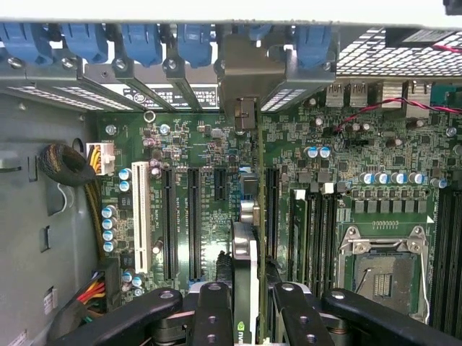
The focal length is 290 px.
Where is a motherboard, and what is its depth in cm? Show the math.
Pixel: (350, 205)
Endpoints: (102, 194), (437, 216)
Apparent size = sqrt((437 - 102)^2 + (216 - 194)^2) = 336 px
Real size: about 27.5 cm
Distance = focal length * real size / apparent size = 290 * 27.5 / 336 = 23.7 cm
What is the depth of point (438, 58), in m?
0.149
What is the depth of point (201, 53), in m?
0.102
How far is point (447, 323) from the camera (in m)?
0.242
